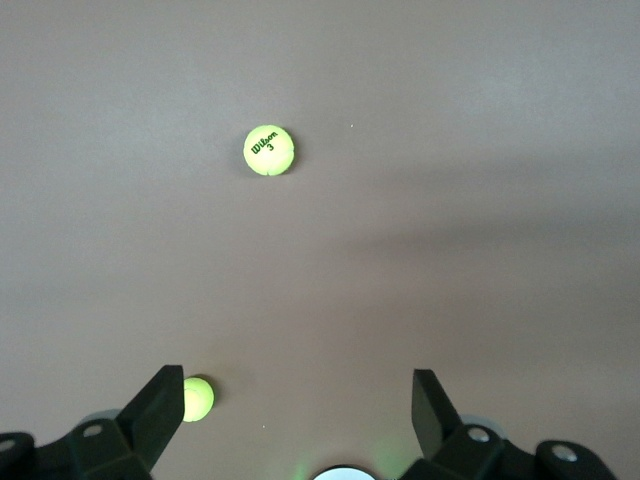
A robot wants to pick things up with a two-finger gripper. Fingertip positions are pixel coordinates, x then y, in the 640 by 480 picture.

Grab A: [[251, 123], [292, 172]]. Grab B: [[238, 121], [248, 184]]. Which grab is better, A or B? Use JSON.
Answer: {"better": "A", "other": "slips"}

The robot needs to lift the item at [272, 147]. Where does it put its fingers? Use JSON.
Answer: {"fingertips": [[266, 118], [274, 182]]}

